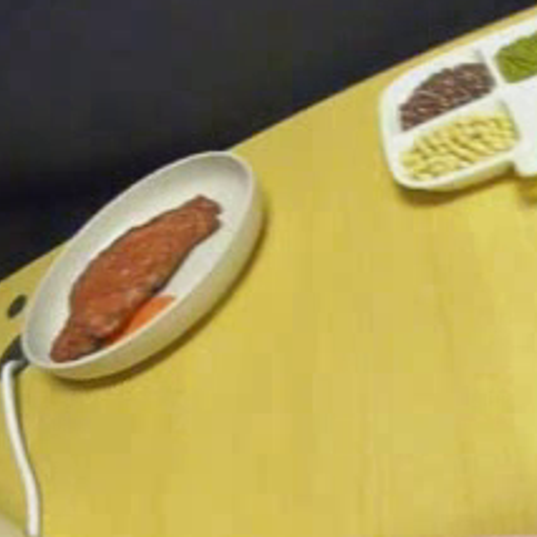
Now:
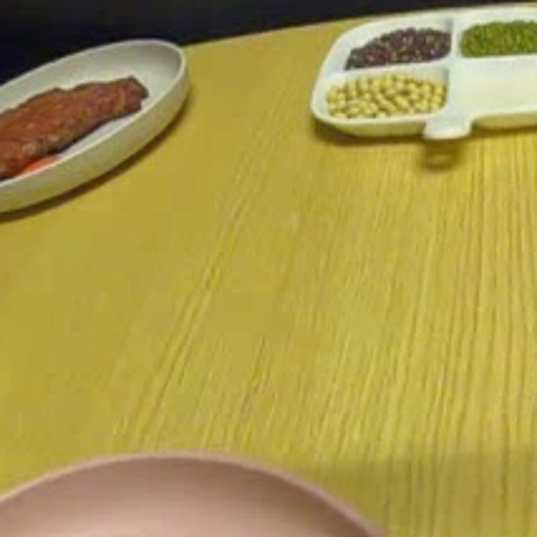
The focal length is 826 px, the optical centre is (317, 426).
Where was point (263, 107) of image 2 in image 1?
[342, 189]
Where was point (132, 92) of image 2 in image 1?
[206, 210]
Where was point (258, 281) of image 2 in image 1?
[422, 356]
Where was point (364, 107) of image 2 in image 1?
[444, 161]
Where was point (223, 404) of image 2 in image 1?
[447, 482]
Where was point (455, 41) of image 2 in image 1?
[493, 70]
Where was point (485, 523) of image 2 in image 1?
out of view
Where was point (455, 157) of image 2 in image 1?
out of view
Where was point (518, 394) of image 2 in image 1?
out of view
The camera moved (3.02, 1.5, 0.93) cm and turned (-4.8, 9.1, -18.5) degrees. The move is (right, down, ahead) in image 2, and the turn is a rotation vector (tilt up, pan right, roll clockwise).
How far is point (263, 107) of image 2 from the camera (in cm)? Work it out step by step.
Same point in image 1: (342, 189)
Lens distortion: too large to triangulate
Depth: about 47.8 cm
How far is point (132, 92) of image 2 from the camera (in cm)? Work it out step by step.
Same point in image 1: (206, 210)
Lens distortion: too large to triangulate
Depth: about 51.5 cm
